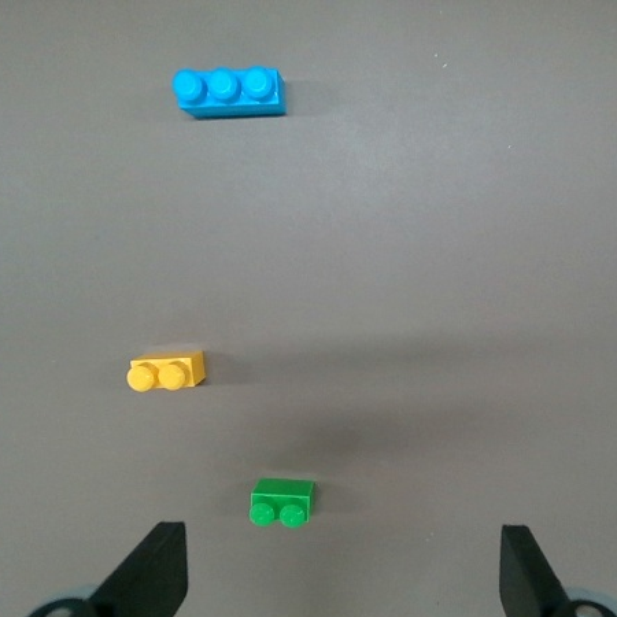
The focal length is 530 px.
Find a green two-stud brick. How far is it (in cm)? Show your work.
Pixel: (276, 499)
Edge pixels: (252, 501), (312, 504)
Apparent size = √((312 − 252)² + (504 − 501)²) = 60 px
Physical size ≈ 6.4 cm
Distance from the camera = focal length × physical size / apparent size = 530 × 6.4 / 60 = 56.5 cm
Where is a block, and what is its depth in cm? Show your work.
Pixel: (221, 92)
Edge pixels: (176, 94), (284, 90)
Apparent size = √((284 − 176)² + (94 − 90)²) = 108 px
Physical size ≈ 9.7 cm
Distance from the camera = focal length × physical size / apparent size = 530 × 9.7 / 108 = 47.6 cm
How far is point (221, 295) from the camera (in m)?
0.561
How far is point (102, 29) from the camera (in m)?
0.513
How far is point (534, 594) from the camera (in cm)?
11.6
